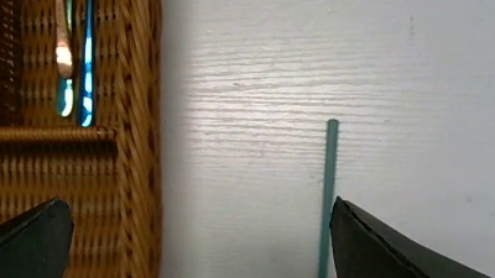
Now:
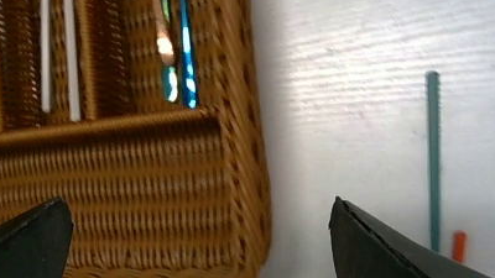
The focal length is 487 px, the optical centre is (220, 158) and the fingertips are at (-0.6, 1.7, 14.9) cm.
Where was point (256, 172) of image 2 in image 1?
[150, 202]
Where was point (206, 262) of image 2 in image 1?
out of view
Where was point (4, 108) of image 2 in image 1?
out of view
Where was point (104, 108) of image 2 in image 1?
out of view
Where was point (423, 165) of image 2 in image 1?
[317, 209]
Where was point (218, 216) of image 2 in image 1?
[103, 246]
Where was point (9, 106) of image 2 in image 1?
out of view
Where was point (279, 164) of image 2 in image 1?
[173, 196]
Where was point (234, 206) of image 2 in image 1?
[123, 237]
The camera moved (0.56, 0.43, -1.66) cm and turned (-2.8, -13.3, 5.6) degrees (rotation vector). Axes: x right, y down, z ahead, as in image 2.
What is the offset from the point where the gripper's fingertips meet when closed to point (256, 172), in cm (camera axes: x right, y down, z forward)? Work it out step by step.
In image 1: (150, 202)
Lens distortion: small
With the camera's turn undone = (150, 202) rotated by (2.8, 13.3, -5.6) degrees = (267, 179)
Shift in x = 267 − 256 = 11 px
Pixels from centre = 267 − 220 = 47 px
Depth = (focal length × move right − pixels from centre × move ahead) / shift = (487 × 0.56 − 47 × (-1.66)) / 11 = (272.72 − (-78.02)) / 11 = 350.74 / 11 = 31.9 cm
Right of the camera = (x − centre x) × depth / focal length = (256 − 220) × 31.9 / 487 = 2.4 cm
Down from the camera = (y − centre y) × depth / focal length = (172 − 158) × 31.9 / 487 = 0.9 cm
Offset = (right, down, depth) − fingertips = (2.4, 0.9, 31.9) − (-0.6, 1.7, 14.9) = (3.0, -0.8, 17.0) cm
Between the fingers? no
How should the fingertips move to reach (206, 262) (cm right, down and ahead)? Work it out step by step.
In image 1: out of view, so can't triangulate
Estimated depth ≈ 35.0 cm
Right of the camera = (x − centre x) × depth / focal length = (206 − 220) × 35.0 / 487 = -1.0 cm
Down from the camera = (y − centre y) × depth / focal length = (262 − 158) × 35.0 / 487 = 7.5 cm
Offset = (right, down, depth) − fingertips = (-1.0, 7.5, 35.0) − (-0.6, 1.7, 14.9) = (-0.4, 5.8, 20.1) cm
Between the fingers? no
